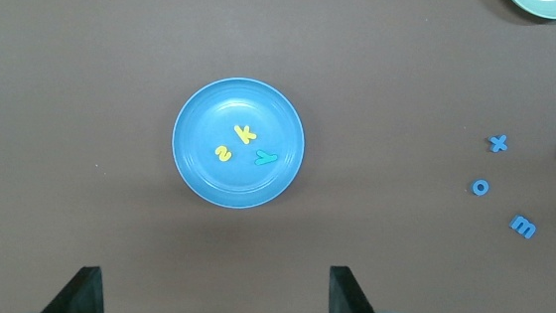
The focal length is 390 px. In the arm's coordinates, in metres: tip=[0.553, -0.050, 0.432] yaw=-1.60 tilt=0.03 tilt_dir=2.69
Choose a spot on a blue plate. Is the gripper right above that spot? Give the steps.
Blue plate: pixel (236, 135)
Where the gripper would land: (238, 137)
Gap right in the image ≈ -0.003 m
Gap up in the image ≈ 0.002 m
Image right, in the arm's axes = (cos(yaw), sin(yaw)) = (cos(-1.60), sin(-1.60)) = (-0.029, -1.000)
Image up, in the arm's axes = (-sin(yaw), cos(yaw)) = (1.000, -0.029)
Move = gap right × image right + gap up × image up = -0.003 × (-0.029, -1.000) + 0.002 × (1.000, -0.029) = (0.002, 0.003) m
Goal = tip + move = (0.553, -0.050) + (0.002, 0.003) = (0.555, -0.047) m
Distance to move = √(0.002² + 0.003²) = 0.004 m
Lined up (within 0.02 m)? 0.004 < 0.02, so yes
